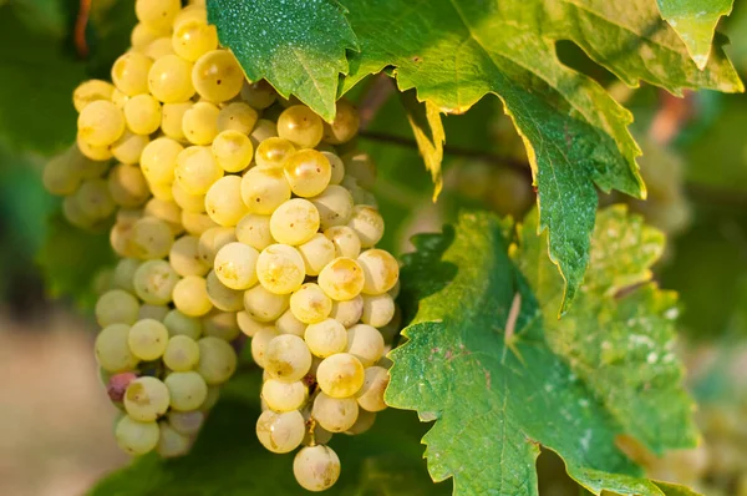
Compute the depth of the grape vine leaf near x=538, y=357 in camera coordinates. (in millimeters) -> The camera is 424 millimeters from the grape vine leaf near x=538, y=357.
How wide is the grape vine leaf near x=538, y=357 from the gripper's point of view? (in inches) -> Somewhere near 3.8 inches.
